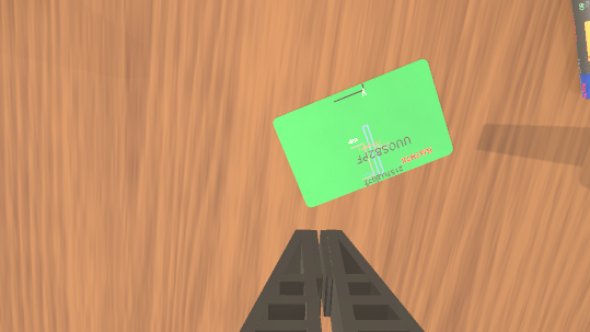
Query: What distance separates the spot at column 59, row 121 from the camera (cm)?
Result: 21.7
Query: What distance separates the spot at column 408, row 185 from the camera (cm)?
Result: 23.2
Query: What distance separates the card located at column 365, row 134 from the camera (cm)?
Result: 22.3
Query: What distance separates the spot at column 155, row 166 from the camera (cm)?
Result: 22.4
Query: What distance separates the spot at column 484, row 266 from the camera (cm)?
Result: 24.6
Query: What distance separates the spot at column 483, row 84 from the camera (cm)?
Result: 22.0
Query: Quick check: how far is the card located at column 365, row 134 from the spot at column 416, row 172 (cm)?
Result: 3.7
